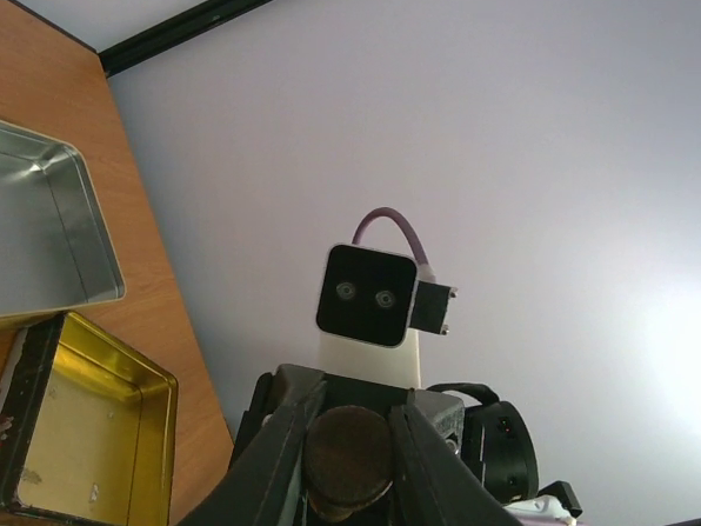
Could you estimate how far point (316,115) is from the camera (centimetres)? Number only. 75.1
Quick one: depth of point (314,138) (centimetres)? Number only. 75.3
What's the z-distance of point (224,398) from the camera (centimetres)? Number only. 77.8
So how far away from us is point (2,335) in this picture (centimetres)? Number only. 39.7
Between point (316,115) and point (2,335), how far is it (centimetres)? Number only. 53.1
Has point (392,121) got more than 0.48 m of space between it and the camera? Yes
